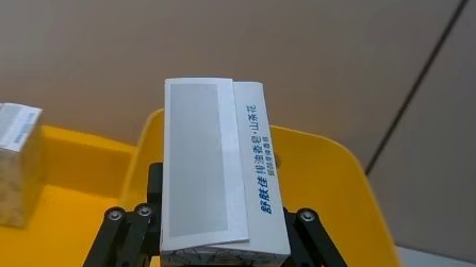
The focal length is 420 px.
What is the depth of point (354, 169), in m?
0.385
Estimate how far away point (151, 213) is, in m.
0.146
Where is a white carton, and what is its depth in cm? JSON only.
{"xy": [222, 204], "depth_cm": 12.2}
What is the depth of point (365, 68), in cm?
36.6
